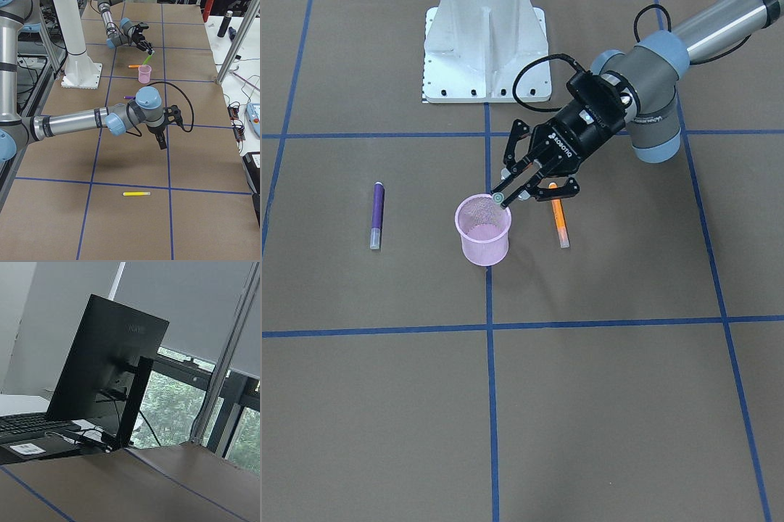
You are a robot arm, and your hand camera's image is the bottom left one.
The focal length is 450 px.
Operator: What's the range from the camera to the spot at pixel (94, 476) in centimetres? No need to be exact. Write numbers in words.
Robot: ninety-one centimetres
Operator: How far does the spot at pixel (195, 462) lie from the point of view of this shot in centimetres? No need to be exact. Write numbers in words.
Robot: one hundred twenty-six centimetres
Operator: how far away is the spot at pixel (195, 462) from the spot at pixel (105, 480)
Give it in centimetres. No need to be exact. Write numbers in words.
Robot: forty-one centimetres
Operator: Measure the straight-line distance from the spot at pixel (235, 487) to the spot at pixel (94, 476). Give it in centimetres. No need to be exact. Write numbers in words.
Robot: forty-two centimetres
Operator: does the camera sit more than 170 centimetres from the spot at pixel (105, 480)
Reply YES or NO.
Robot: NO
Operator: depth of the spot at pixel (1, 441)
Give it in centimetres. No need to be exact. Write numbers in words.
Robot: one hundred seventeen centimetres
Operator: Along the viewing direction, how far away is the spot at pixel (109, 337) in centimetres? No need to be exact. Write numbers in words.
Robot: one hundred fourteen centimetres
